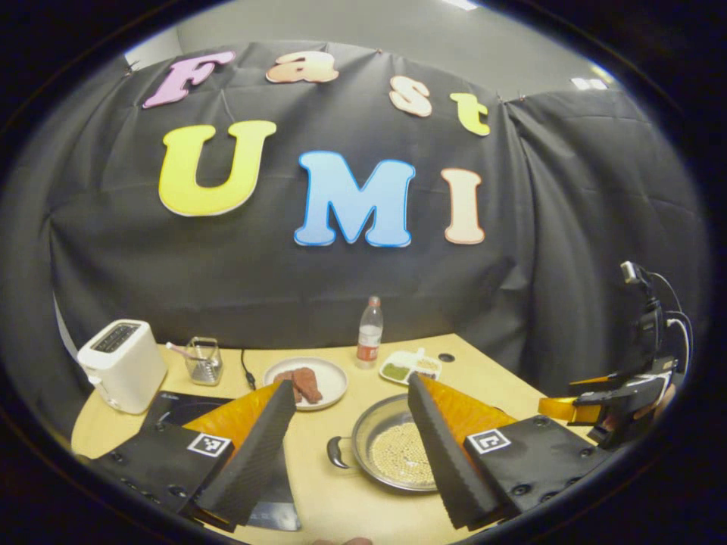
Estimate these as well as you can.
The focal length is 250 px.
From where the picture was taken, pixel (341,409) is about 18.0 inches away.
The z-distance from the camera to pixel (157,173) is 17.4 inches.
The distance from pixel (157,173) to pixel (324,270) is 24.3 inches.
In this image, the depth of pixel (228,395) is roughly 17.2 inches.
